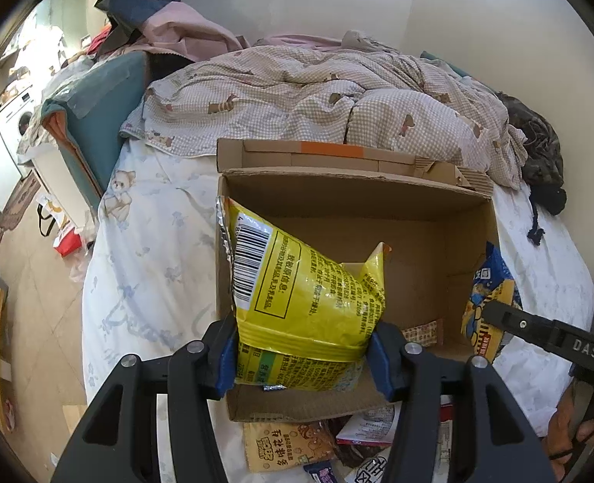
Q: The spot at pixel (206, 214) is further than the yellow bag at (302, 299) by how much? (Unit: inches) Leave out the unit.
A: 10.1
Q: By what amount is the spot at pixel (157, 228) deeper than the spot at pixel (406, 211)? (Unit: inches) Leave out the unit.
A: 2.2
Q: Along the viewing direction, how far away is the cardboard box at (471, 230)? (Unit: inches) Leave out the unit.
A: 9.3
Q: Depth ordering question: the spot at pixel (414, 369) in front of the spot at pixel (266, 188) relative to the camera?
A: Yes
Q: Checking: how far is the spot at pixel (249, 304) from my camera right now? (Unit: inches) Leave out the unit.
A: 3.2
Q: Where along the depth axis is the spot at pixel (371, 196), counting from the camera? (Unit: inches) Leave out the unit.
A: 8.4
